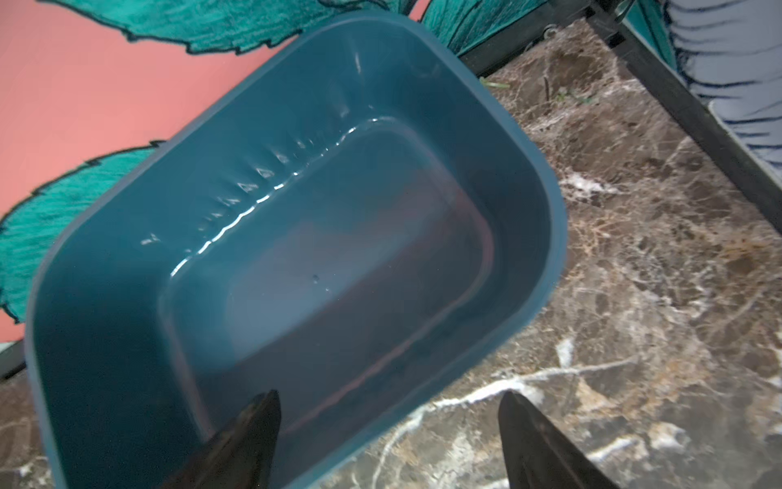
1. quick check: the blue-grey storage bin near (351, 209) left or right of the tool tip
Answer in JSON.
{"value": "left"}
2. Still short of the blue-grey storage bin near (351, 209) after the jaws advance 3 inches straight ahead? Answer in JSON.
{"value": true}
